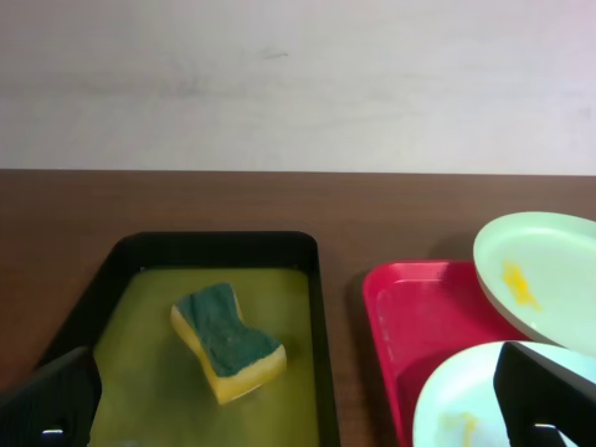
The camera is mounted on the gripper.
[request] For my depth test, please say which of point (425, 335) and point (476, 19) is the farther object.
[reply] Point (476, 19).
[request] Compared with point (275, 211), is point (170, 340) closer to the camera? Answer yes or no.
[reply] Yes.
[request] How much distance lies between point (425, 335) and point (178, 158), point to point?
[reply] ~46.0 centimetres.
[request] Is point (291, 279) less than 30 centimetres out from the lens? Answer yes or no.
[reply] No.
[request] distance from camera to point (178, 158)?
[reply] ~62.8 centimetres.
